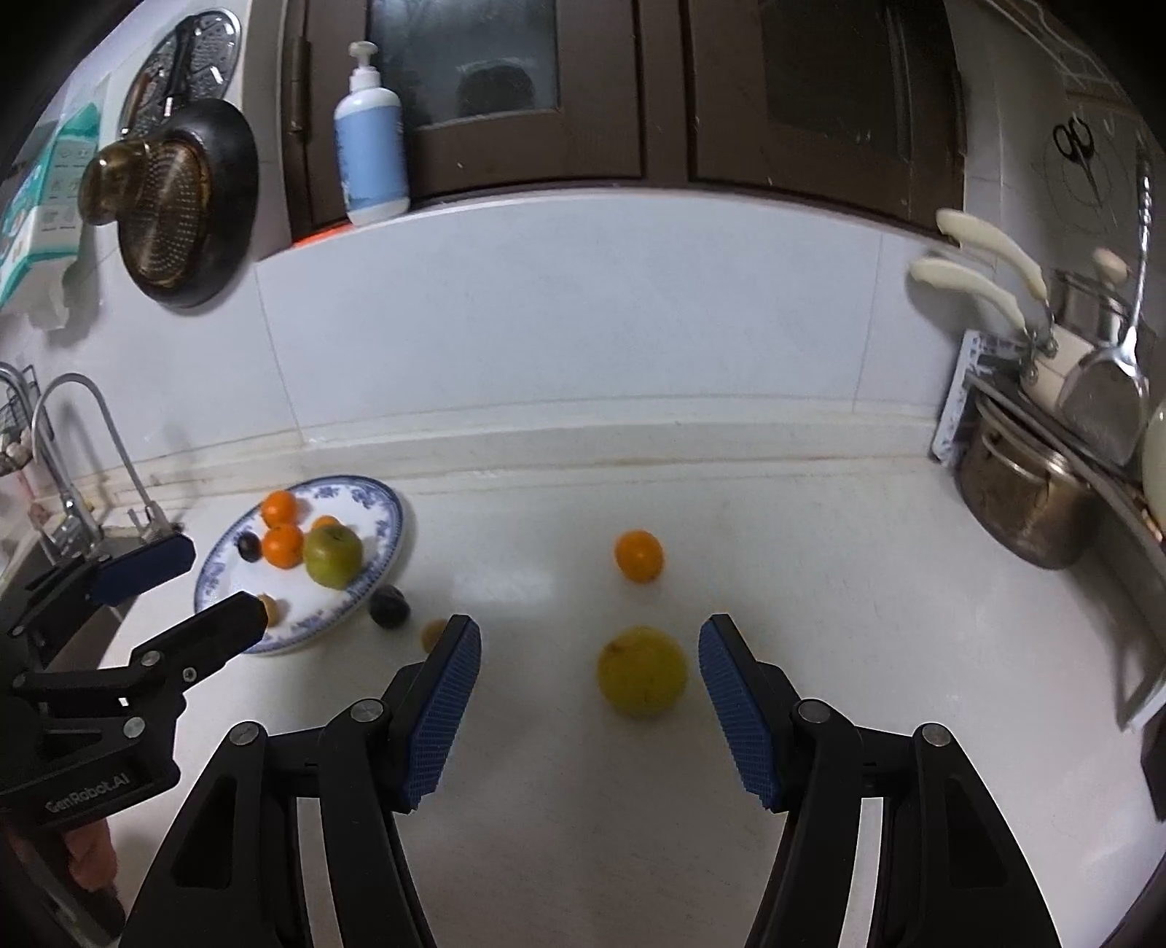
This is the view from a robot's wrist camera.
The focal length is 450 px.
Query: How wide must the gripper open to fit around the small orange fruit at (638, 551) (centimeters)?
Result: 3.2
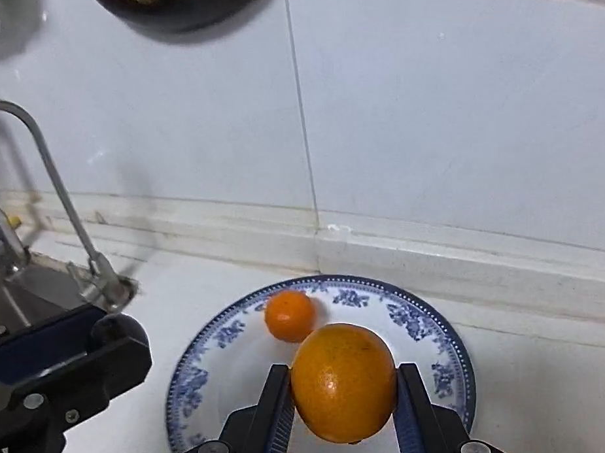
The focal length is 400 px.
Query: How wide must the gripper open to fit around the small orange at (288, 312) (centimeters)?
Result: 3.9
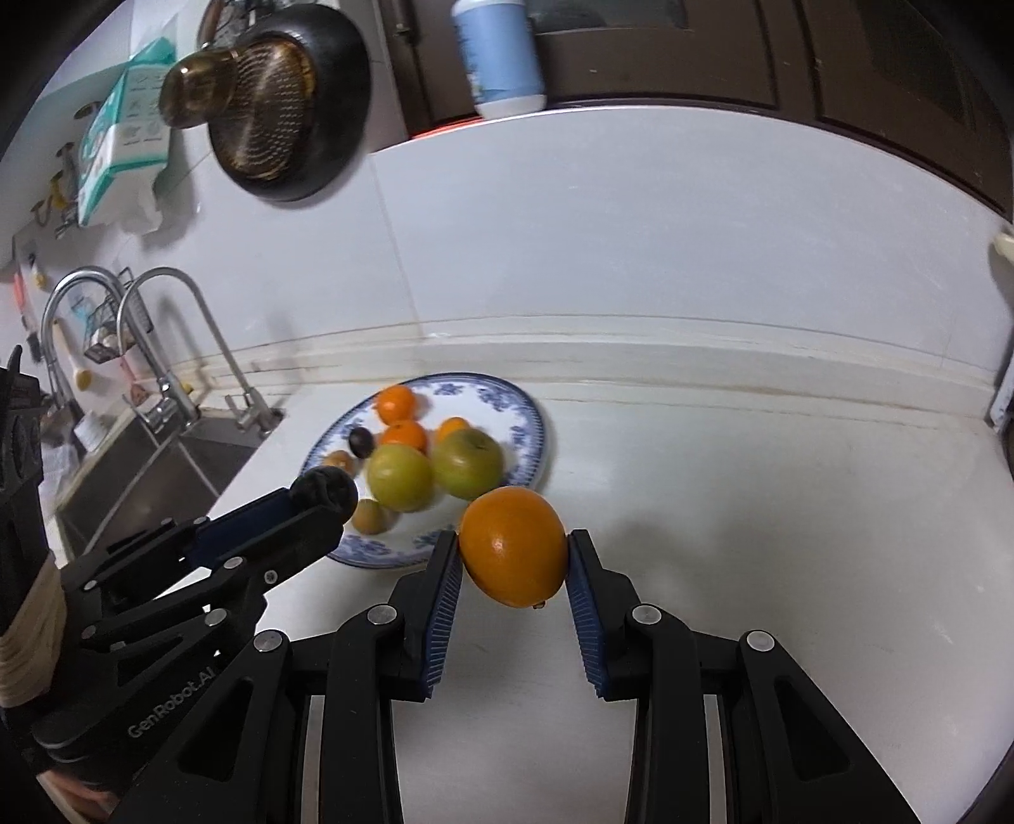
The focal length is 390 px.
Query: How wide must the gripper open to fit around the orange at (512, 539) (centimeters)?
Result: 3.2
